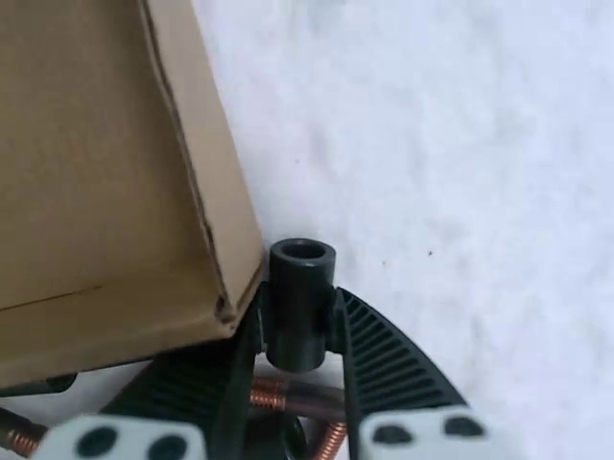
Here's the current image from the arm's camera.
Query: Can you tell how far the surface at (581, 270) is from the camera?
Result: Its depth is about 0.123m.
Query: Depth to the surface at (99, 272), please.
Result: That's 0.128m.
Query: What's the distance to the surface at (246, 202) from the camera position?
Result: I'd estimate 0.113m.
